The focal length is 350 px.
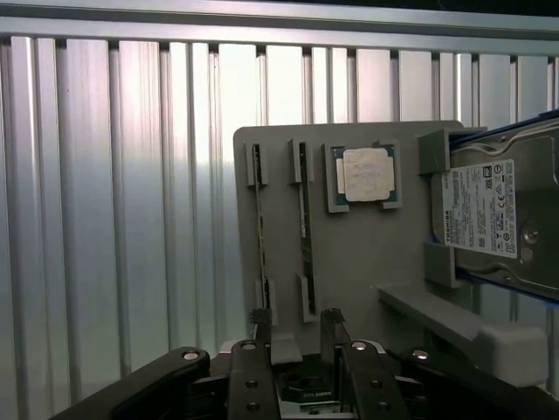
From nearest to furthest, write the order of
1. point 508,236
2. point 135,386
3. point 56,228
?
point 135,386, point 508,236, point 56,228

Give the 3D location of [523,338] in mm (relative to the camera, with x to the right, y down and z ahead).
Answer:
(121, 61, 168)

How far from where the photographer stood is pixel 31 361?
0.273 m

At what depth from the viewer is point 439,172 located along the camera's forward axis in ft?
0.922

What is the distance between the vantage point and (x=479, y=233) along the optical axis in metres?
0.241

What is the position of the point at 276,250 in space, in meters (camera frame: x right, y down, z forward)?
(-0.002, 0.030, 0.287)

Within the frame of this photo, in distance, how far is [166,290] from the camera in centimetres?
28.5

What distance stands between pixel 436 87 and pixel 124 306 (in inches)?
13.20

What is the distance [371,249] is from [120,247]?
0.692ft

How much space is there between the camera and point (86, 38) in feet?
0.902

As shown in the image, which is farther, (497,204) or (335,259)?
(335,259)

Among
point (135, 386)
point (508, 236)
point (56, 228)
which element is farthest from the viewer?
point (56, 228)

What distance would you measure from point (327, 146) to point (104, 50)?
198 mm

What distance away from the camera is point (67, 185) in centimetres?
27.4

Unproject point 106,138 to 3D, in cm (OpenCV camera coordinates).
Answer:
(-13.9, -6.1, 27.8)

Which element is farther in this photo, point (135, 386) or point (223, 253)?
point (223, 253)

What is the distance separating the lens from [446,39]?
1.025 feet

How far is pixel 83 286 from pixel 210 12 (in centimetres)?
24.8

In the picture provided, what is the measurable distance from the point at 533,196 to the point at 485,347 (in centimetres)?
9.1

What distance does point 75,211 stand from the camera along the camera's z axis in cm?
27.5

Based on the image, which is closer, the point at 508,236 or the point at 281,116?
the point at 508,236

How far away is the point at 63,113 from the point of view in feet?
0.898

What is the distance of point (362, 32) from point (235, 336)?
0.287 metres
